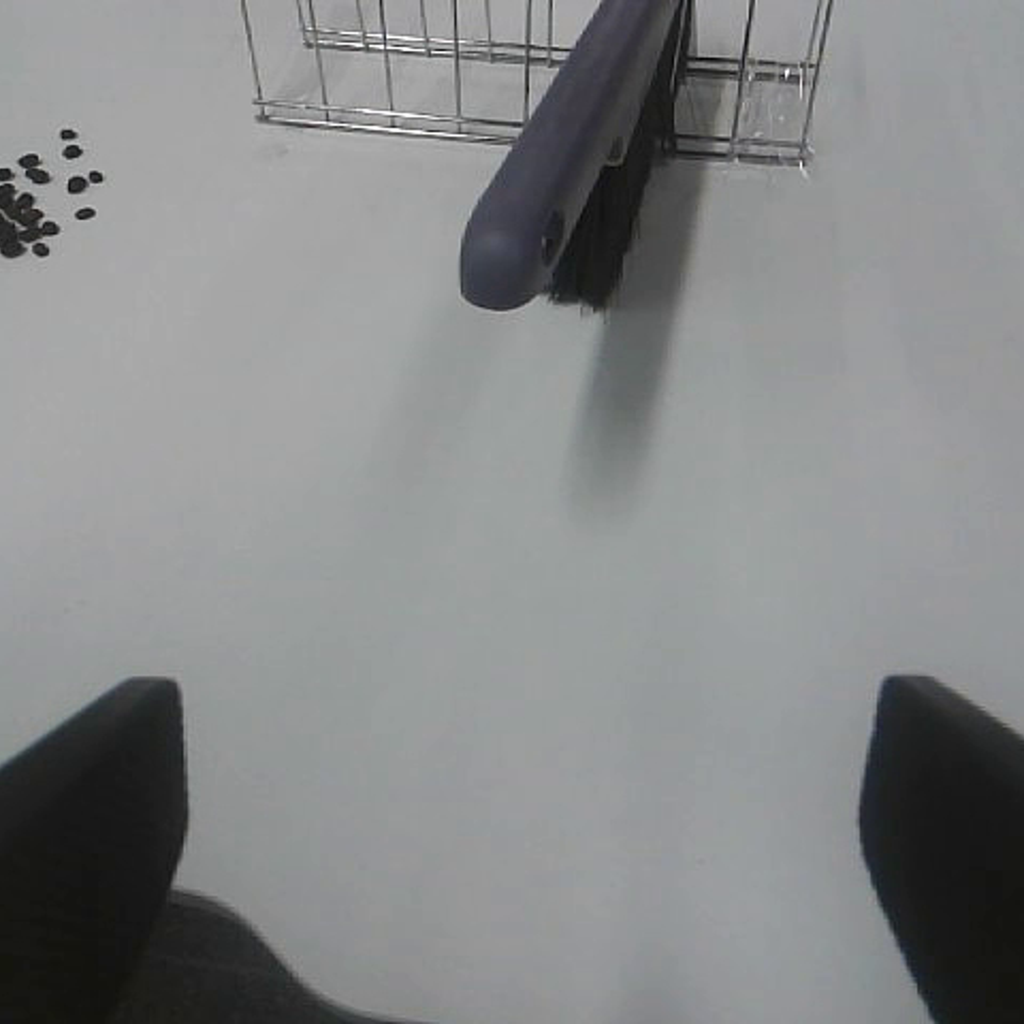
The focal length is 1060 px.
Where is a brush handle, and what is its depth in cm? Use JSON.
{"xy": [517, 233], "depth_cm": 32.7}
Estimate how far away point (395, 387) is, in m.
0.467
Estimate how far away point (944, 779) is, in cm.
10.2
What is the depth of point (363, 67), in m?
0.623
